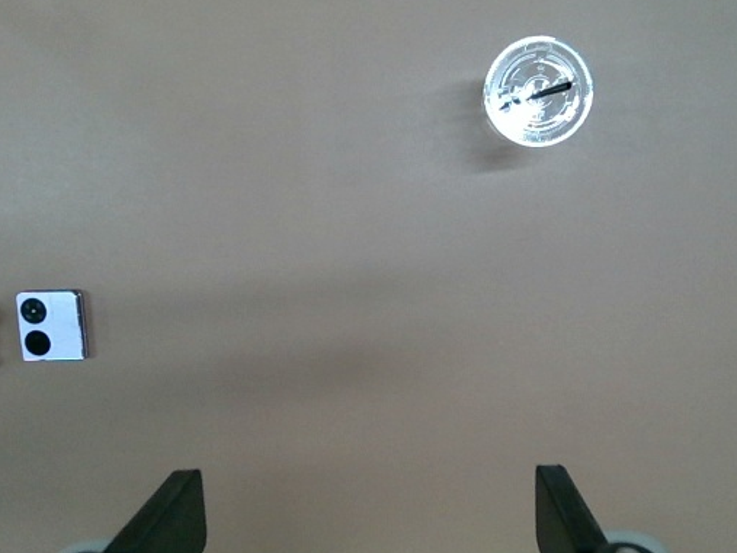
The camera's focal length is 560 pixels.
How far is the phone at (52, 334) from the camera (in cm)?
70.6
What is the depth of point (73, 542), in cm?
73.8
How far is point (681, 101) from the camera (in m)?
0.635
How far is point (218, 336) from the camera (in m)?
0.691
